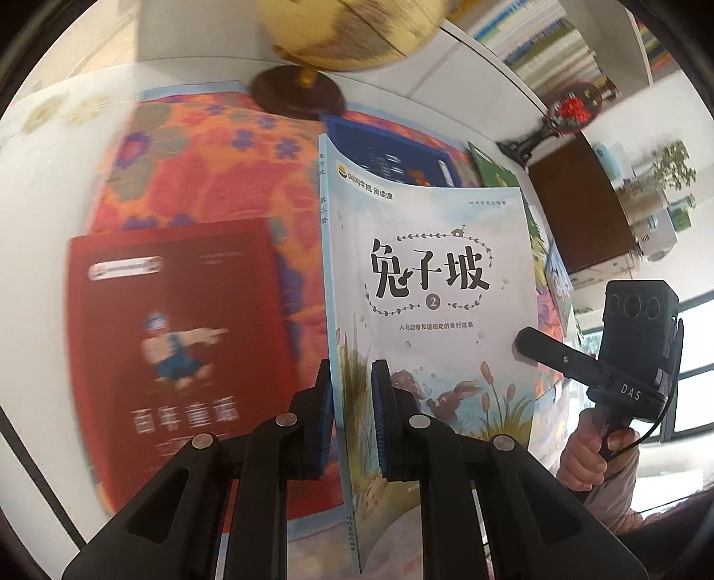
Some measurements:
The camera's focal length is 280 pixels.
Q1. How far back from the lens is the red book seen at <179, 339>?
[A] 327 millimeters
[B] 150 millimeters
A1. B

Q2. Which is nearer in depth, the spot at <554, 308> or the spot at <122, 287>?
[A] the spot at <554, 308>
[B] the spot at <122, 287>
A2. B

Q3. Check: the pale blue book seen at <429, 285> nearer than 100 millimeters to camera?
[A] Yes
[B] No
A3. B

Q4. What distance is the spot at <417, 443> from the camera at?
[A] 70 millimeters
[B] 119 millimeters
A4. A

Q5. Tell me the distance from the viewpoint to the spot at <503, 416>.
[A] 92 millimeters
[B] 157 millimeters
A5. B

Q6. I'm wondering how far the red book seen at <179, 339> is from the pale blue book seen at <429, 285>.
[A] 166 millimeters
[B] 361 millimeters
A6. A

